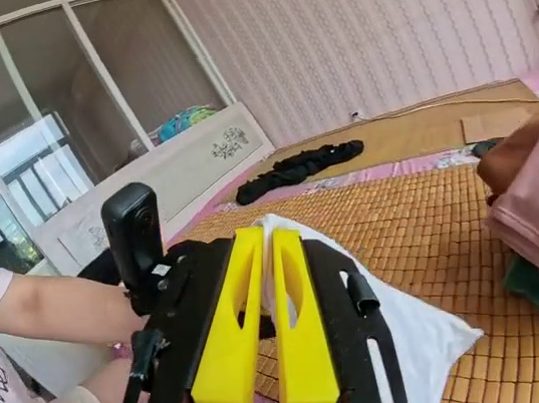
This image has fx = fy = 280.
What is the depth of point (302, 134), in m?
2.147
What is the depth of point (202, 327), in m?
0.073
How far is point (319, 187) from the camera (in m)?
1.227
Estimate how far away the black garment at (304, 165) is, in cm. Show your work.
Physical size ≈ 73.7 cm
Endpoints: (236, 193), (362, 142)
Size in the image = √((362 − 236)² + (193 − 142)²) = 136 px
Distance = focal length × physical size / size in the image = 280 × 73.7 / 136 = 151.7 cm
